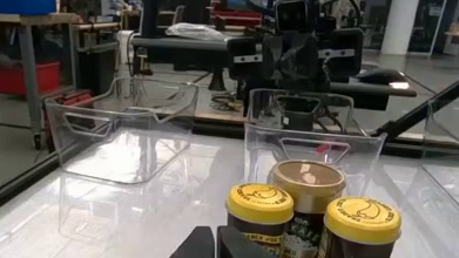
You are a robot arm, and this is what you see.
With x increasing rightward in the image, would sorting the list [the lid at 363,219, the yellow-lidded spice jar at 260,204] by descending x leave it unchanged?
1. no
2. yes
2
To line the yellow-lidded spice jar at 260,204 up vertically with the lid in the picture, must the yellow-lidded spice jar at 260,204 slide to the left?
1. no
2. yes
1
